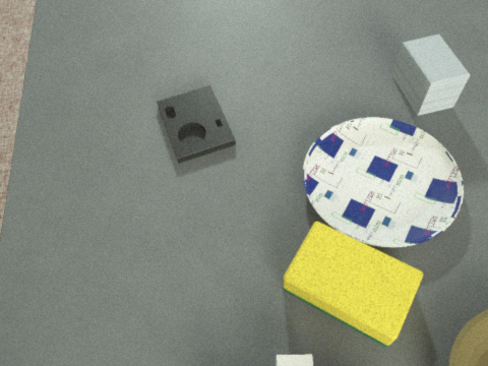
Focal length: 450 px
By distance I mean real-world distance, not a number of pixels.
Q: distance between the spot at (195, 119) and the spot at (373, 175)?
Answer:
21 cm
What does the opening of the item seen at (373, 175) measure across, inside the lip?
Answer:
15 cm
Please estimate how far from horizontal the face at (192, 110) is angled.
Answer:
0°
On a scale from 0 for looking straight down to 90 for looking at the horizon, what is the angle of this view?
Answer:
32°
